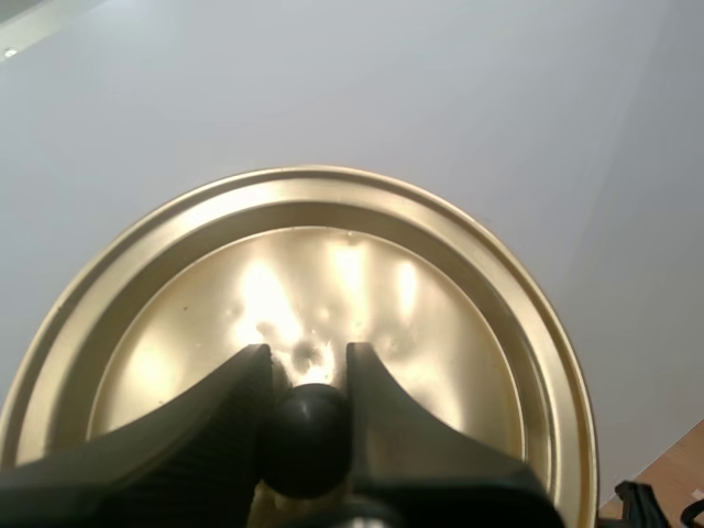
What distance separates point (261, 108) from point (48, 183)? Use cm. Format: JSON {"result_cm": 17.4}
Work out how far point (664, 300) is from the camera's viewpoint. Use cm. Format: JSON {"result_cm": 54.6}
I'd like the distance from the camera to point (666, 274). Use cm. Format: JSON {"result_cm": 53.9}
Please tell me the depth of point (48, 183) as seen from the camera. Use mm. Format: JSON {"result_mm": 325}
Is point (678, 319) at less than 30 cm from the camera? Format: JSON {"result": false}
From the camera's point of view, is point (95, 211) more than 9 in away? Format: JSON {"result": true}
